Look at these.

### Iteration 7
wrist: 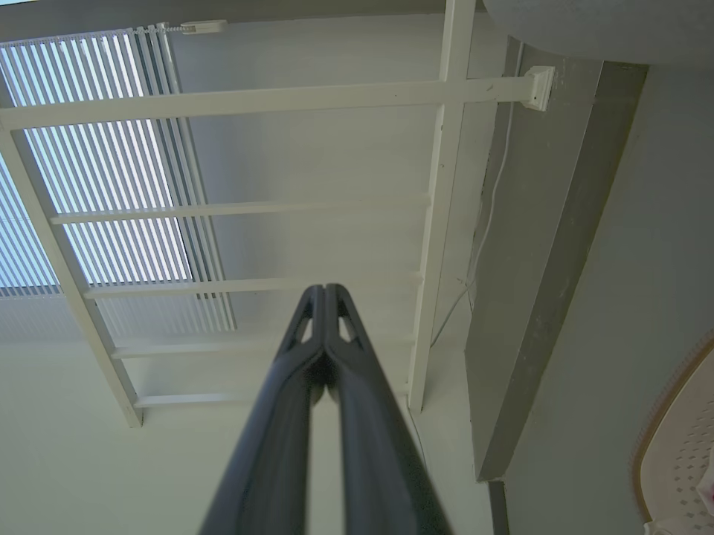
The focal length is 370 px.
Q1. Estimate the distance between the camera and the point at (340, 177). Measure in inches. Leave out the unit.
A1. 39.0


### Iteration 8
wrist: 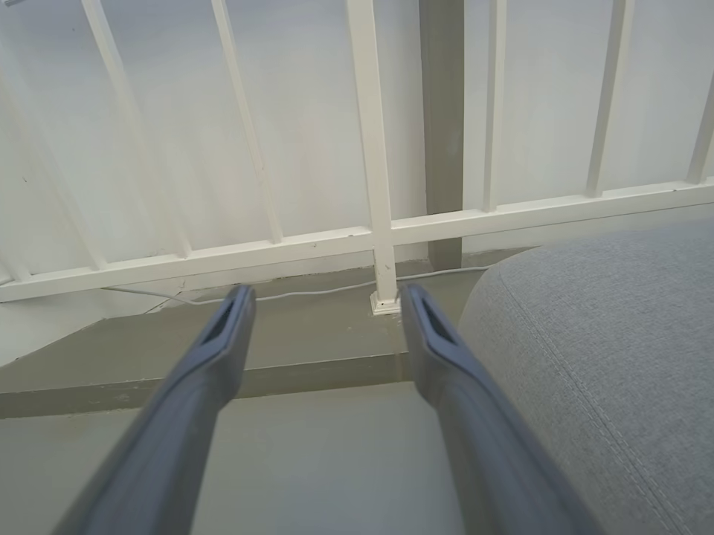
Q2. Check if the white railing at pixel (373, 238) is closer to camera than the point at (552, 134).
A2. Yep.

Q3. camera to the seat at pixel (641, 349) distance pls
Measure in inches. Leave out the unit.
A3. 11.0

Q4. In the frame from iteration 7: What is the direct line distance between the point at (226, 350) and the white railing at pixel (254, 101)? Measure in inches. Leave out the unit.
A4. 24.9

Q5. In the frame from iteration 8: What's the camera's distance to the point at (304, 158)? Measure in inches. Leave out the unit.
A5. 34.4


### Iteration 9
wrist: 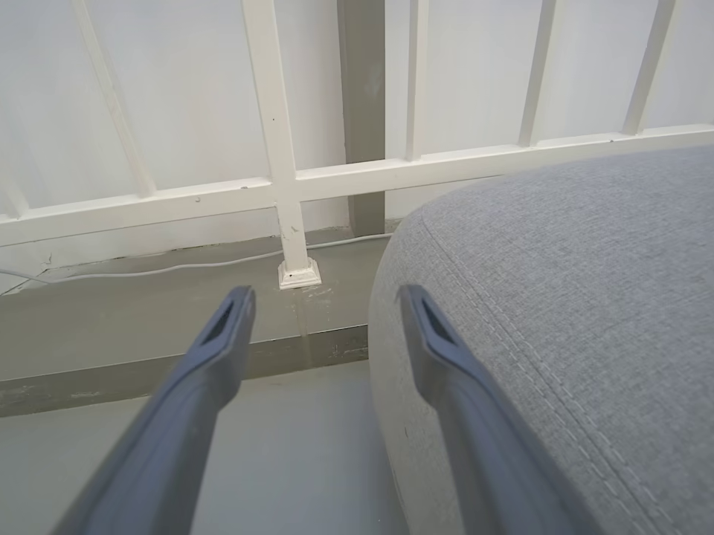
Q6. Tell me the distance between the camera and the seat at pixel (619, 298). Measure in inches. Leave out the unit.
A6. 6.5


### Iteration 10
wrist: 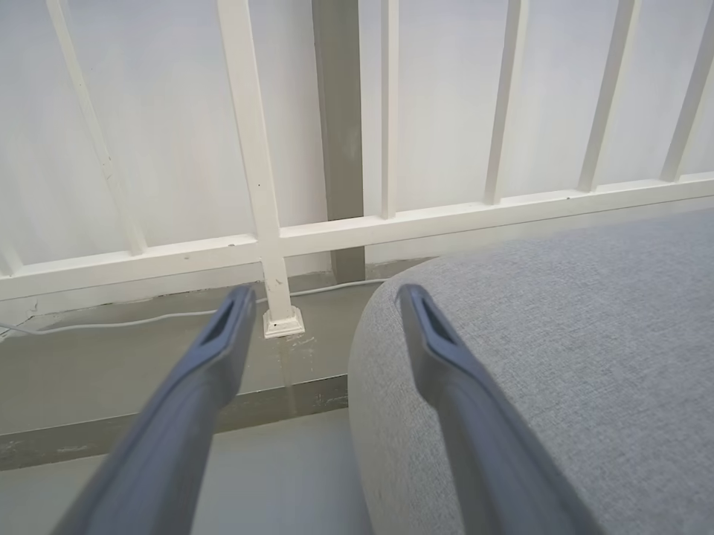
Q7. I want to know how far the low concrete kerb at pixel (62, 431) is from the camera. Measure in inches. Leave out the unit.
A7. 18.6

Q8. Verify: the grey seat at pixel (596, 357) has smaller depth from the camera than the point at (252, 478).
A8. Yep.

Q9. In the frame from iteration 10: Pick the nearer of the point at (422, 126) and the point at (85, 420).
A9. point at (85, 420)

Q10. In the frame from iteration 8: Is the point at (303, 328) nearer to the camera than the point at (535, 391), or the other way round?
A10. point at (535, 391)


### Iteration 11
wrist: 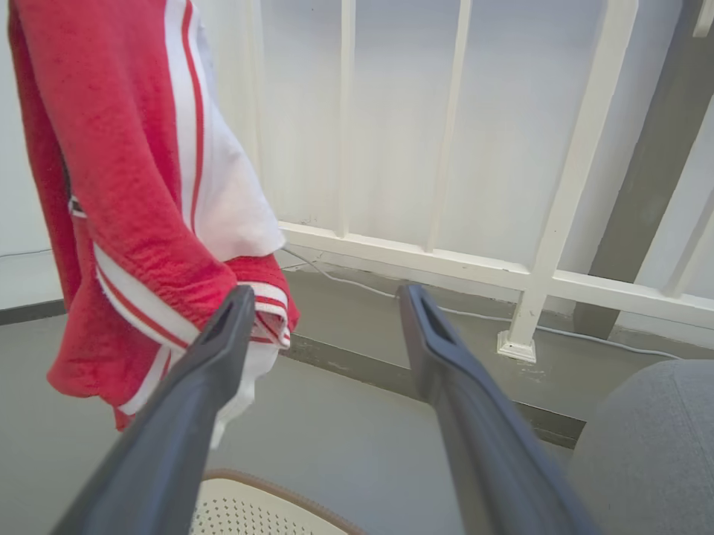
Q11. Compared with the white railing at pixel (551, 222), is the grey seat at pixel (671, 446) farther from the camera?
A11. Nope.

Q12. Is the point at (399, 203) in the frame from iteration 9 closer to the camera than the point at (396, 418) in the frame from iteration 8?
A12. Nope.

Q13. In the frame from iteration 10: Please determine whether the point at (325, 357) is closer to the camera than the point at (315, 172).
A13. Yep.

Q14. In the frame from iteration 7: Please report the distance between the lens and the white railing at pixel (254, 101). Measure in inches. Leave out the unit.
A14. 25.4

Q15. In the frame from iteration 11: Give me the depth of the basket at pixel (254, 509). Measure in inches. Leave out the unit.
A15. 17.8

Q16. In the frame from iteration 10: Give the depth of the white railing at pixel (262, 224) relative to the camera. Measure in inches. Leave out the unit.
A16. 21.9

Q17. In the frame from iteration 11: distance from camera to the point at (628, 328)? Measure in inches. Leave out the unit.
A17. 35.2

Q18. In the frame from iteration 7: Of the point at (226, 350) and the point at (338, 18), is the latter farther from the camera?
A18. Nope.

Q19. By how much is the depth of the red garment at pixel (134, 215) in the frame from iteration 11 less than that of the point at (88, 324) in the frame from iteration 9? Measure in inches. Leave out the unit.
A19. 17.0

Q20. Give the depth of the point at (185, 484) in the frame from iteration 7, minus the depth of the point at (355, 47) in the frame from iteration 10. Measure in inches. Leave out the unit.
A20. 13.1

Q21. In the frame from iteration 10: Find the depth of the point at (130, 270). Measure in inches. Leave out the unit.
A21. 20.8

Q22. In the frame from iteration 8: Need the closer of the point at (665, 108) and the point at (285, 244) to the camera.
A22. point at (285, 244)

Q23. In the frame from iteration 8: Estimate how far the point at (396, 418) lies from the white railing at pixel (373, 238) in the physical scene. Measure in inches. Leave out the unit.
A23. 12.9

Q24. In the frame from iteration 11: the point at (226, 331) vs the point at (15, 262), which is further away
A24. point at (15, 262)

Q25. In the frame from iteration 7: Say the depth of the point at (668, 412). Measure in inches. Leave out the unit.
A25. 16.0

